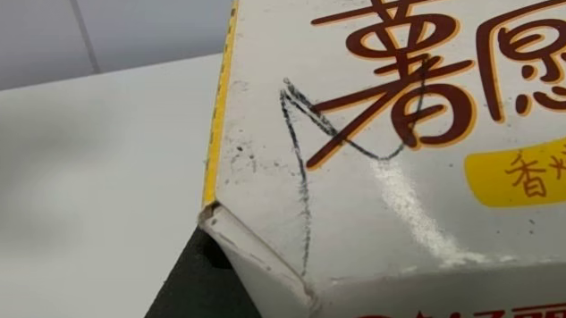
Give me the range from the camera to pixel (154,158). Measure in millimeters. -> Depth: 619 millimeters.
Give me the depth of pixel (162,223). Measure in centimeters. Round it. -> It's about 55 centimeters away.
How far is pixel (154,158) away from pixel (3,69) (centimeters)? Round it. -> Just about 26 centimeters.
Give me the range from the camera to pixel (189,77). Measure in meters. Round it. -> About 0.72 meters.
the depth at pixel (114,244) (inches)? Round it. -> 21 inches from the camera.
